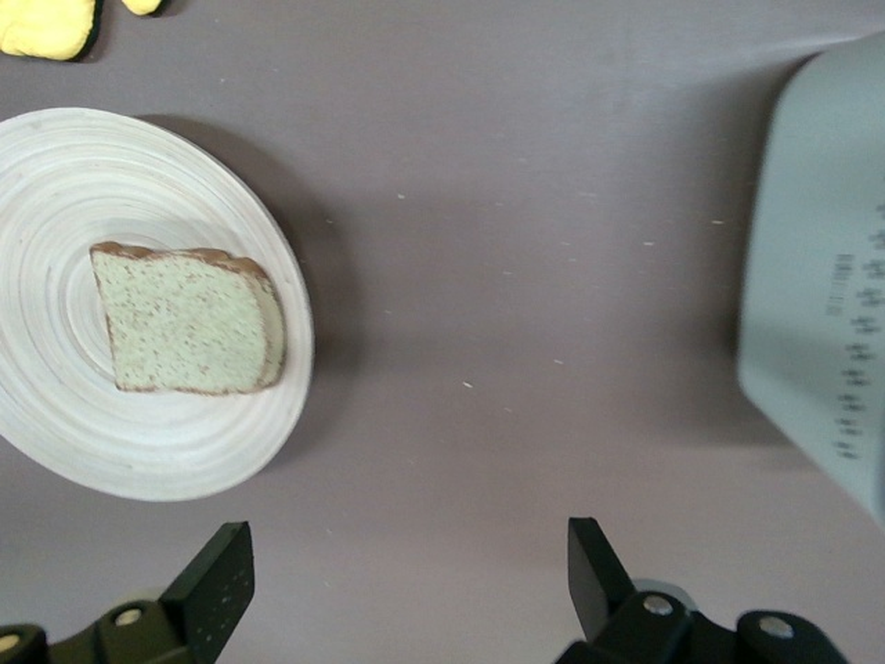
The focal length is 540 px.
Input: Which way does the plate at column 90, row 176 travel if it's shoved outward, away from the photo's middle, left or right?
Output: Left.
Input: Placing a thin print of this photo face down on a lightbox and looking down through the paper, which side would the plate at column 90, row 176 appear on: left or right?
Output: Right.
